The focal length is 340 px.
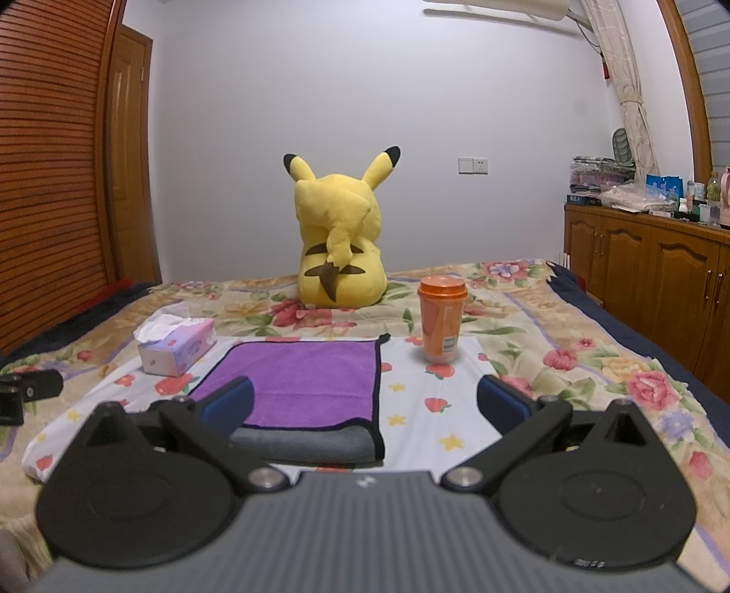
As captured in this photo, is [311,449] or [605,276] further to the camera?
[605,276]

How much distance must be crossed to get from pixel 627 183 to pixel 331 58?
1.795 m

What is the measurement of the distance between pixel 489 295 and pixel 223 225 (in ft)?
5.260

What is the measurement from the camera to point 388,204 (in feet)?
5.999

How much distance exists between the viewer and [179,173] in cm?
177.4

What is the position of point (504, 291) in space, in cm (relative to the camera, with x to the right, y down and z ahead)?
(41.6, -2.4, 97.2)

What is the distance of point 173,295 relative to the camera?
996 millimetres

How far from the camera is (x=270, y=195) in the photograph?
1.822 metres

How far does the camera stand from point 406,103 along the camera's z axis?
1.649 metres

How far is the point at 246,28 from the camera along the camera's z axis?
148.5 centimetres

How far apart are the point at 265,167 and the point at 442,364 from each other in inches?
65.10

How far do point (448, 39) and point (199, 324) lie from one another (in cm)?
197.9

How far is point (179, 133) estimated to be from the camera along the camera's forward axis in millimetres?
1693

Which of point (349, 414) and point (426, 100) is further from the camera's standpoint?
point (426, 100)

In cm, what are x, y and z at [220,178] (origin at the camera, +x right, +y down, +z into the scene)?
(-88.3, -72.2, 178.8)

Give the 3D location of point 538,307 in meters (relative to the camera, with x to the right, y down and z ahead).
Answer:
(0.459, 0.022, 0.830)

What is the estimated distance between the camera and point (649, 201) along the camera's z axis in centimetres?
109.1

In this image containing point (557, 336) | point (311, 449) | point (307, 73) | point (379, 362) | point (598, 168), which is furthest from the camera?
point (307, 73)

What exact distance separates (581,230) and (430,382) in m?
1.653

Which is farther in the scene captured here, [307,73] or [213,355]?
[307,73]

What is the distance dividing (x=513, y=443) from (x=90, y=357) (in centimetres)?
84.5

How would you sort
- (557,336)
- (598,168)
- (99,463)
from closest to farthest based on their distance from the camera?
(99,463) → (557,336) → (598,168)

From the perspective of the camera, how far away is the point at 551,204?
1.766 meters
